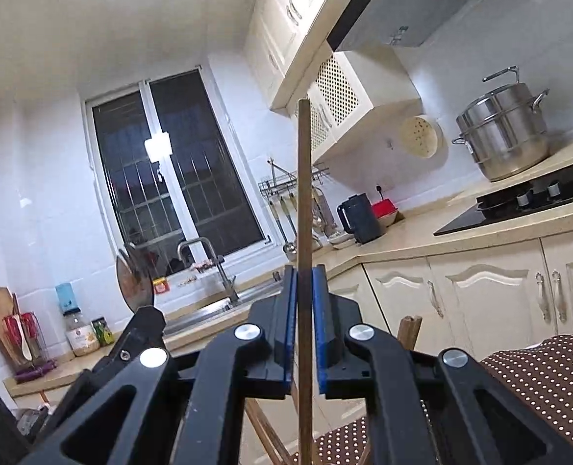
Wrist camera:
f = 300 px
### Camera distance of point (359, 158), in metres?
1.753 metres

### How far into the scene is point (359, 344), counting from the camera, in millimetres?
77 millimetres

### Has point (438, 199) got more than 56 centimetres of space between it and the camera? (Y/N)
Y

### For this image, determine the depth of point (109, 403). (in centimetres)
5.2 centimetres

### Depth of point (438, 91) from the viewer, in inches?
42.0 inches

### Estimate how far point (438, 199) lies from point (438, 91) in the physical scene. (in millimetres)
517 millimetres

